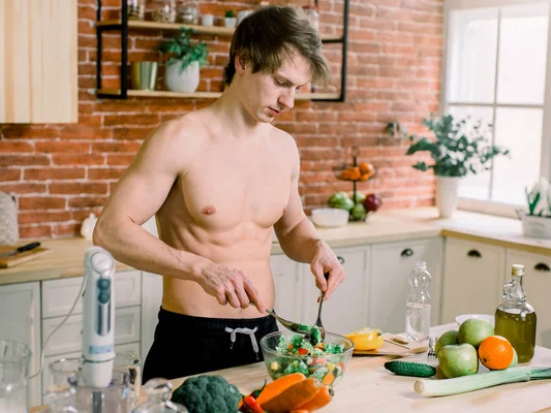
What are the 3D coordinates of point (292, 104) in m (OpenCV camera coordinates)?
(0.05, -0.30, 2.40)

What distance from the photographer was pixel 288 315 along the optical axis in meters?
4.01

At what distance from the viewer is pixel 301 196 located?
4.75 metres

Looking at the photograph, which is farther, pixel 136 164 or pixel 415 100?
pixel 415 100

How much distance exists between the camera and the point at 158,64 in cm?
411

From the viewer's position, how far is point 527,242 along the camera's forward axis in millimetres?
4054

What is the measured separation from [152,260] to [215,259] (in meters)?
0.32

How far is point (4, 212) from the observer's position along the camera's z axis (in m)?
3.65

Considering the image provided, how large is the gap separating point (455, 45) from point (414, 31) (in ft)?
1.00

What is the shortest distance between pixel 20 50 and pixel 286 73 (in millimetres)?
1444

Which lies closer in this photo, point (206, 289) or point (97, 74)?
point (206, 289)

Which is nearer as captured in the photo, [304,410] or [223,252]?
[304,410]

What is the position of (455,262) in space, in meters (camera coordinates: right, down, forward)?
(0.98, 0.31, 4.47)

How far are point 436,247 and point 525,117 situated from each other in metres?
0.97

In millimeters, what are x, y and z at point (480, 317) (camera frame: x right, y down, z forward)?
(631, 343, 2533)

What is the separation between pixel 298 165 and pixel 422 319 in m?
0.66

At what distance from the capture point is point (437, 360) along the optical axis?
233cm

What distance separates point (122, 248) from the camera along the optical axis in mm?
2212

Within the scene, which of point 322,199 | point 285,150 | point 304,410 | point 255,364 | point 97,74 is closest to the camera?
point 304,410

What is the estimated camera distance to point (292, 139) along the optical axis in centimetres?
275

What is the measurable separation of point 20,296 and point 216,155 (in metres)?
1.22

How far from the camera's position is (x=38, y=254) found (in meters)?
3.44

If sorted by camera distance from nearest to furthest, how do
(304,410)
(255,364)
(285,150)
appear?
1. (304,410)
2. (255,364)
3. (285,150)
